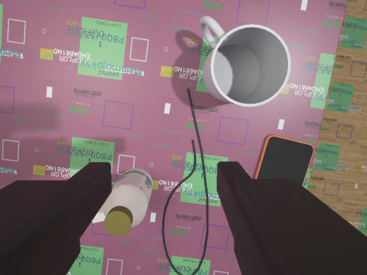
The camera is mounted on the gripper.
1. nearer the camera? the spot at (356,37) or the spot at (6,6)
The spot at (6,6)
2. please estimate depth for the bottle seen at (128,202)
Measure in centimetres.
31.4 cm
3. what depth is the mug seen at (245,63) at
Measure in centimetres.
38.2 cm
4. Next: the spot at (268,10) or the spot at (104,256), which is closer to the camera?
The spot at (268,10)
5. depth from camera for the spot at (13,96)
Measure in centimetres.
39.1 cm
6. does the spot at (7,175) sit further than 86 cm away from the lens
Nope
